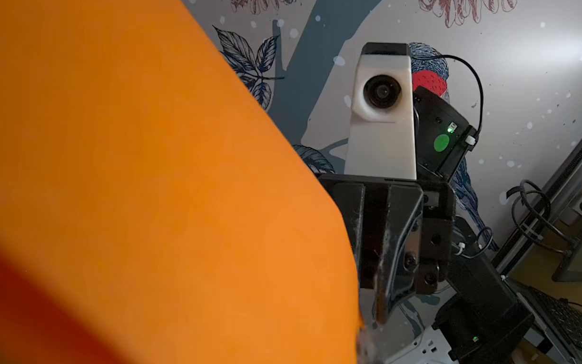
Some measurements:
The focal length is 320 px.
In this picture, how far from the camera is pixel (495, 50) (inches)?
21.7 in.
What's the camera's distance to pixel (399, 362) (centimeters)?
45.5 cm.
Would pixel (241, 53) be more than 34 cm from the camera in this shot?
Yes.
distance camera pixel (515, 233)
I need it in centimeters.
61.9 cm.
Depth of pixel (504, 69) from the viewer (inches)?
21.8 in.
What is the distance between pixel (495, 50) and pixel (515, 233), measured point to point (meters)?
0.365 m.
